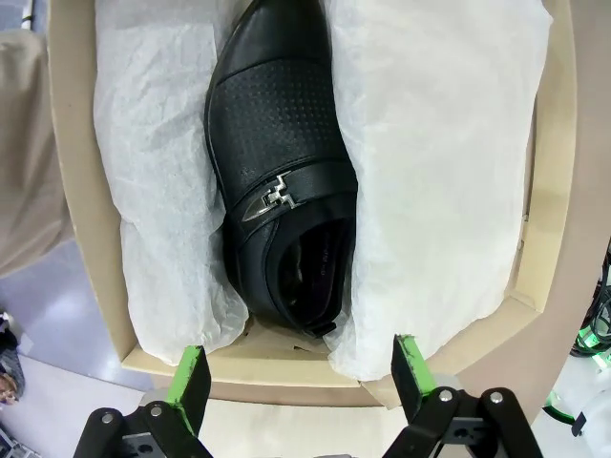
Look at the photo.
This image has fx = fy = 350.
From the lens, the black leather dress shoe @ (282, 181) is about 22 cm away.
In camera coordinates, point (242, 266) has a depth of 25 cm.
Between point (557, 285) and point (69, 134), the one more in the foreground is point (69, 134).
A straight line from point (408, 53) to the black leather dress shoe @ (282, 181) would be 11 cm long.
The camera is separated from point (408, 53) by 17 cm.
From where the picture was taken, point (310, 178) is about 22 cm away.
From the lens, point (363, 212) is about 19 cm away.
